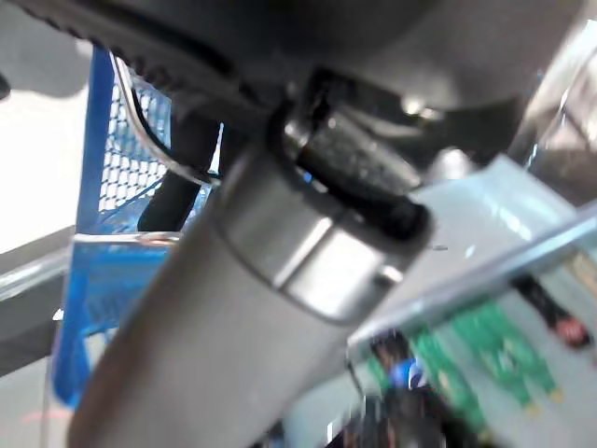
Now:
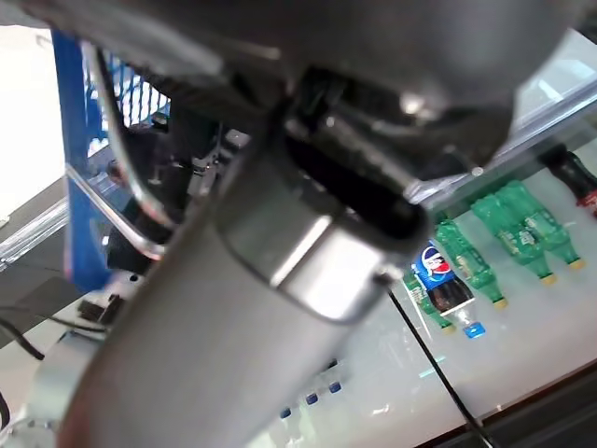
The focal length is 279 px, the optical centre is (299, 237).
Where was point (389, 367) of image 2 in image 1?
out of view
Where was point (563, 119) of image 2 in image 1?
[535, 255]
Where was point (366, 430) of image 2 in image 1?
out of view
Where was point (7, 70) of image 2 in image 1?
[11, 131]
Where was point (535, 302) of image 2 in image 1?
[518, 433]
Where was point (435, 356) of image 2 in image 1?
out of view
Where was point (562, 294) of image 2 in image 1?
[543, 425]
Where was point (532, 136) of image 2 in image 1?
[508, 267]
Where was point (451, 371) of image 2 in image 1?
out of view
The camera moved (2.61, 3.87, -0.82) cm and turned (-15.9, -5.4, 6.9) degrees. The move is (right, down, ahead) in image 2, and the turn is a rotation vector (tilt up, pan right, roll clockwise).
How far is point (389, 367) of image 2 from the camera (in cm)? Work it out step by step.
Match in image 1: out of view, so can't triangulate
Depth by eye ≈ 67.3 cm
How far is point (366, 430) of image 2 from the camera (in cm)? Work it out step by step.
Match in image 1: out of view, so can't triangulate
Depth by eye ≈ 65.1 cm
